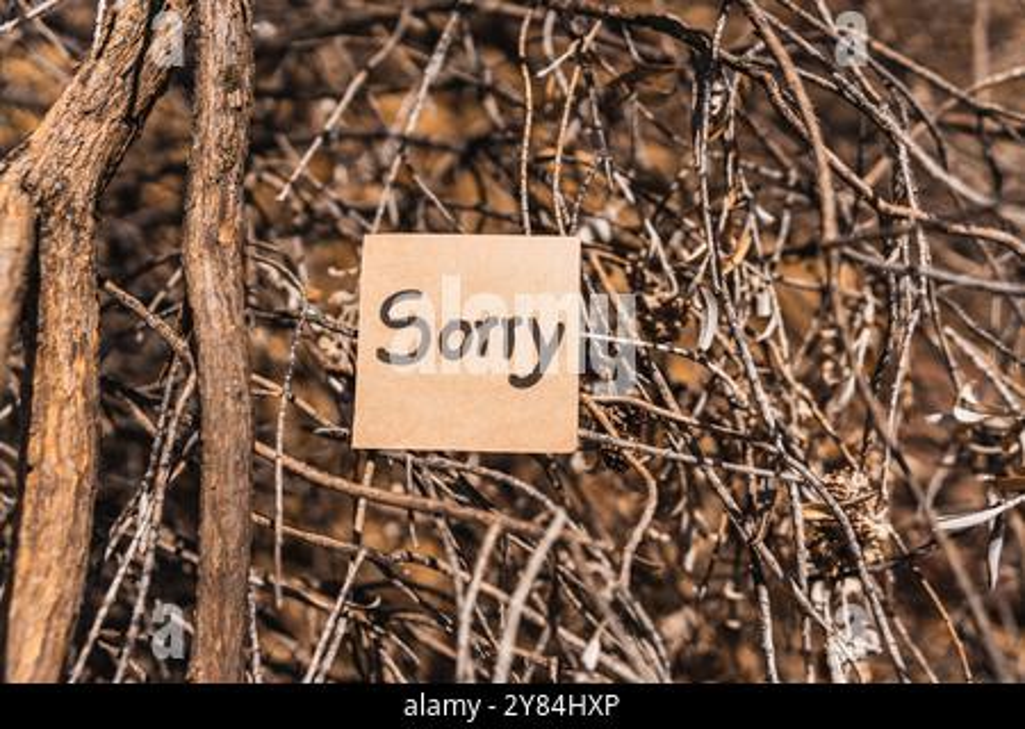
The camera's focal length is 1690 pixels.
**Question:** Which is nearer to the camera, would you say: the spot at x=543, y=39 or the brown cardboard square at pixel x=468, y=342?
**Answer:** It looks like the brown cardboard square at pixel x=468, y=342 is nearer.

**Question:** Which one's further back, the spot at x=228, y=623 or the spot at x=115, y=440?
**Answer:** Farther: the spot at x=115, y=440

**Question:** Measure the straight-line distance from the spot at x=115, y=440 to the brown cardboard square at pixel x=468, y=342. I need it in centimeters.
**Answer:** About 24 cm apart.

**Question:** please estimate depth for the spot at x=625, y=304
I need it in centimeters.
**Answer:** 81 cm, roughly.

